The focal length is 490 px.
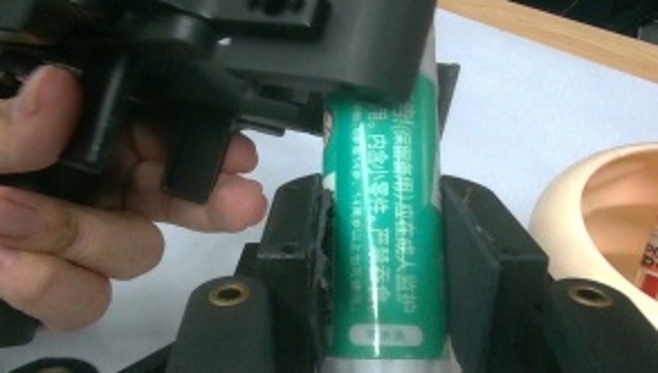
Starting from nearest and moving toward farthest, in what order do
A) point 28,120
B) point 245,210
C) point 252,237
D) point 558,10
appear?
point 28,120, point 245,210, point 252,237, point 558,10

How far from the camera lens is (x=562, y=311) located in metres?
0.07

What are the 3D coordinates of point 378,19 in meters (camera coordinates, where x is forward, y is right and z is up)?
(0.092, 0.009, 0.031)

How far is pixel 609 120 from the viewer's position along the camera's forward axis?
1.132ft

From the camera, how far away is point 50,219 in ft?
0.46

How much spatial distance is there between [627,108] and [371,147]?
1.133 ft

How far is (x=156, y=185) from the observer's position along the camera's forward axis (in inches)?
6.86

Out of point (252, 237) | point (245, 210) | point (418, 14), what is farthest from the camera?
point (252, 237)

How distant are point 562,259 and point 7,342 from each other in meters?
0.18

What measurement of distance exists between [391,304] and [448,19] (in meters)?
0.46

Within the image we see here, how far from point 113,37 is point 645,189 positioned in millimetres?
198

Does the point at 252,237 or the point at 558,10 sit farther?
the point at 558,10

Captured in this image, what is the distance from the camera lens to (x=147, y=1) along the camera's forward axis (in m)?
0.10

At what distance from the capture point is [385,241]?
3.14 inches

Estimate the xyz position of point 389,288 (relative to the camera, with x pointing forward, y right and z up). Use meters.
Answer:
(0.079, 0.010, -0.017)

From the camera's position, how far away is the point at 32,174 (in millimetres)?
155

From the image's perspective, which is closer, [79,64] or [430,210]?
[430,210]

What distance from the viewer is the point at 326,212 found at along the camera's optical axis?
0.259 feet

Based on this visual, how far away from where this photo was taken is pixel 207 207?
0.567 feet

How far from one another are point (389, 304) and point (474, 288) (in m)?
0.01

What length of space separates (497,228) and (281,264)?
34 millimetres

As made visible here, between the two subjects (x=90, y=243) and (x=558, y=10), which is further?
(x=558, y=10)

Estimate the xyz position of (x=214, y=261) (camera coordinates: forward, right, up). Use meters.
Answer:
(0.287, -0.067, -0.044)
